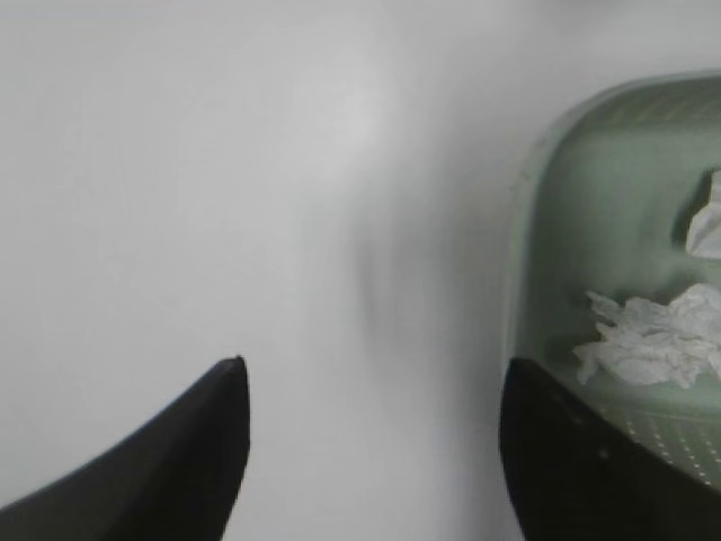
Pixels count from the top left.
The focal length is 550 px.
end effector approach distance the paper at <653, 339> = 12 centimeters.
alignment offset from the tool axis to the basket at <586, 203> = 9 centimeters right and 1 centimeter up.
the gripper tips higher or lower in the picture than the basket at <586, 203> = Lower.
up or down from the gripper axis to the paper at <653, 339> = Go down.
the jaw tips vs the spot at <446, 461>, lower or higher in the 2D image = Higher.
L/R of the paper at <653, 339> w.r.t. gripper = Right.
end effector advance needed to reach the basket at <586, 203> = 13 centimeters.
